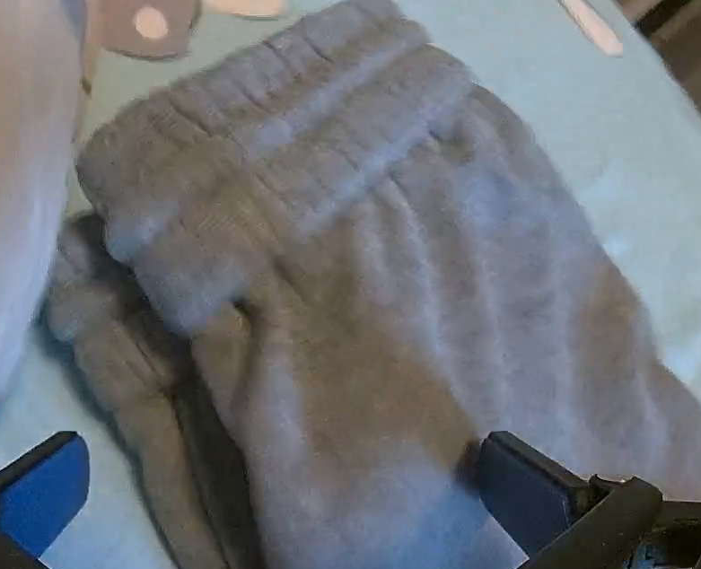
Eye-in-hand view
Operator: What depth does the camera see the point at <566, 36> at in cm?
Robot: 39.8cm
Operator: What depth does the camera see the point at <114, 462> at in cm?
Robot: 16.6cm
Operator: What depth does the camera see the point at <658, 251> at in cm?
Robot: 35.1cm
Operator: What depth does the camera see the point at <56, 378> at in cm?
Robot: 16.6cm
